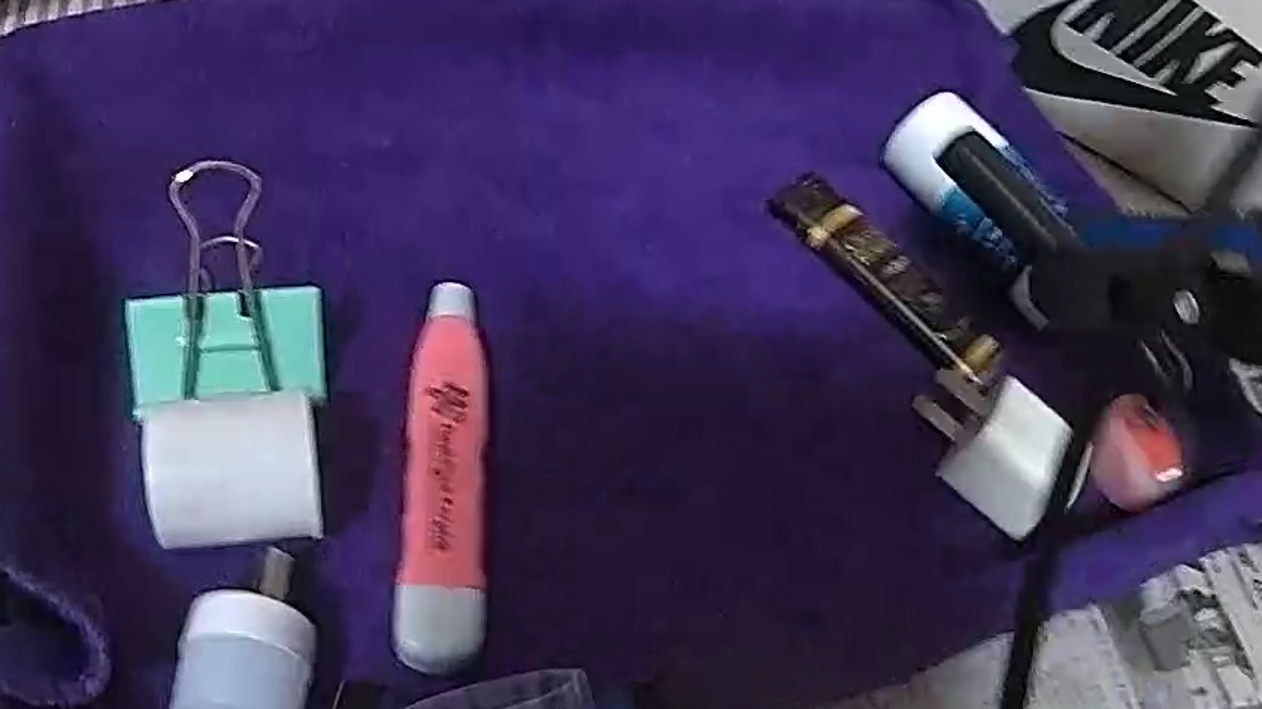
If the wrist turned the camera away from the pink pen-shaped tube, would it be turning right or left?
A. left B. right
B. right
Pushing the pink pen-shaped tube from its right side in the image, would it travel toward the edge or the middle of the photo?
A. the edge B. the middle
A. the edge
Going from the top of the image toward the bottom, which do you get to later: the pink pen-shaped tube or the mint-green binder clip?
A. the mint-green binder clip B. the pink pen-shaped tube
B. the pink pen-shaped tube
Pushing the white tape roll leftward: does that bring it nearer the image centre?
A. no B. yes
A. no
